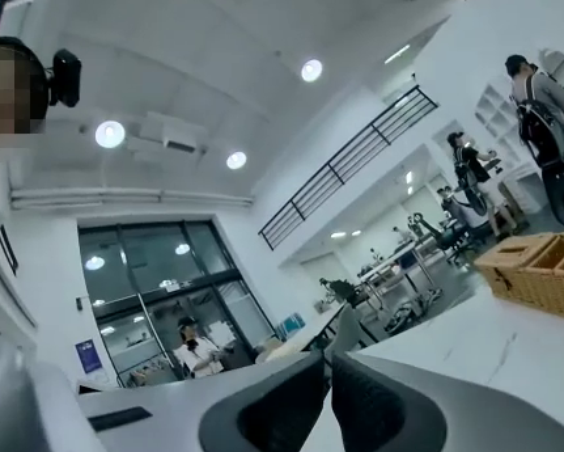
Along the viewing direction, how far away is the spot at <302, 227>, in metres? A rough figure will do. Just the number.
5.7
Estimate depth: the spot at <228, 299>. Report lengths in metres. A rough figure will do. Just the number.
4.9
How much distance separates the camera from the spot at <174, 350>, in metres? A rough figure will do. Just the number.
3.2
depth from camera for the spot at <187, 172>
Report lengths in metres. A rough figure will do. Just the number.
6.1
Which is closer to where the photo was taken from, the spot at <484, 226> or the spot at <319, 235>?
spot at <484, 226>
